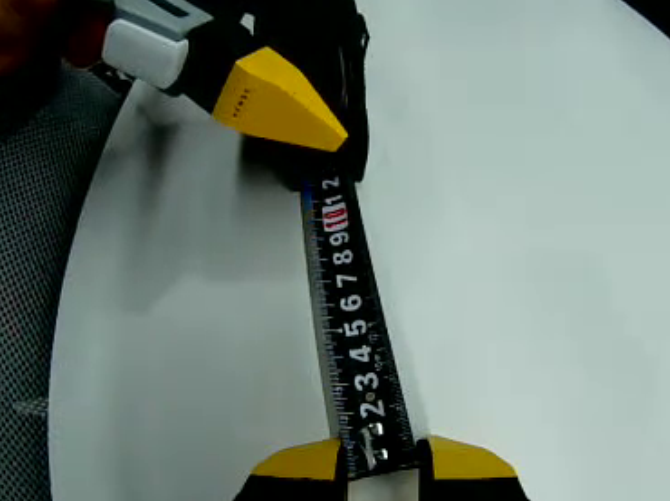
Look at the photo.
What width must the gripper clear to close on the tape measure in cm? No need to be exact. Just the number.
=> 2
